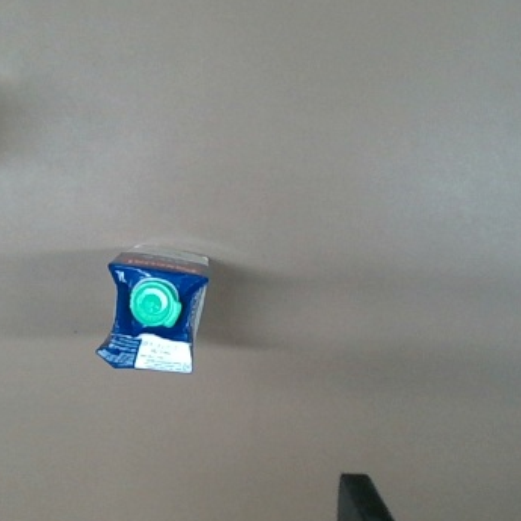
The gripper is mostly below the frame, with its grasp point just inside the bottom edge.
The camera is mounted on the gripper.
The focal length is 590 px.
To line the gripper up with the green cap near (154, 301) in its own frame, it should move 2.3 cm to the left and 3.0 cm up.
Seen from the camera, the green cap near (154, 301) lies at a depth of 39.7 cm.
